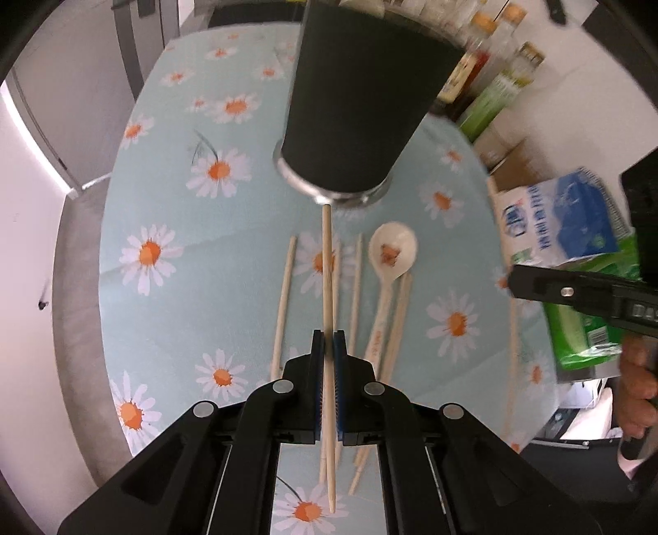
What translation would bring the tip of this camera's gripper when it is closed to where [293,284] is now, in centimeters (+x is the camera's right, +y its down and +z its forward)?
(-2.8, -2.8, 6.0)

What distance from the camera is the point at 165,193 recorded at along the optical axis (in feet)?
0.620

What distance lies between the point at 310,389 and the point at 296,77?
0.180 metres

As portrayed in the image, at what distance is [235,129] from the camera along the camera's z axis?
0.746 ft

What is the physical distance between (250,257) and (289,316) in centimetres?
5.5

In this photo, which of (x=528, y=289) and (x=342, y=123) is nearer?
(x=528, y=289)

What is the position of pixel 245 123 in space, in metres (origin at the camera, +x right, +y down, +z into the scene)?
(-0.094, -0.167, 0.233)

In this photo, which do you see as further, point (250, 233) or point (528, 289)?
point (250, 233)

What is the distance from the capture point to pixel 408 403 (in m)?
0.071

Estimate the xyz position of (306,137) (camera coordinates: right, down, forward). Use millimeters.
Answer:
(-18, -102, 168)

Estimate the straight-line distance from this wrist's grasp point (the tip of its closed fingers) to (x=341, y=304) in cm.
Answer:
6.6

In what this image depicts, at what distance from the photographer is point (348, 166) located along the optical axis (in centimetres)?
18.3

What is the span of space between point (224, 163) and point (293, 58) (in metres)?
0.269

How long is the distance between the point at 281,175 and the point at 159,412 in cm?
22.6

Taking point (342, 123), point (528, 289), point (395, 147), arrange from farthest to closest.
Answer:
point (395, 147)
point (342, 123)
point (528, 289)

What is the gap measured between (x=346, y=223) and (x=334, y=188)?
0.104ft

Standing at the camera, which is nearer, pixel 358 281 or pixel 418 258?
pixel 358 281

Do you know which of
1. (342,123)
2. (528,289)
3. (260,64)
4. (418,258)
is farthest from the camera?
(260,64)

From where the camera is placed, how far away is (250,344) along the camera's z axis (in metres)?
0.170

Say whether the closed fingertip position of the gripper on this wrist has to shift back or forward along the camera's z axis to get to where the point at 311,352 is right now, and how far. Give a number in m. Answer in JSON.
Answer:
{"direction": "back", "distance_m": 0.029}

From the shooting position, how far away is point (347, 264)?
0.206 metres

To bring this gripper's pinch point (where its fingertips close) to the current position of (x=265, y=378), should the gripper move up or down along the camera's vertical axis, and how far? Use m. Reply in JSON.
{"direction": "down", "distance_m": 0.038}

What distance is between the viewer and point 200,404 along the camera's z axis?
0.067 m

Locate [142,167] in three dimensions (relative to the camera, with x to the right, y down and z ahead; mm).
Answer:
(-193, -111, 191)

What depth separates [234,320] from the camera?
0.173 meters

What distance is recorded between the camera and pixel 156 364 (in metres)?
0.148

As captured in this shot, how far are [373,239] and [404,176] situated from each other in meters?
0.101
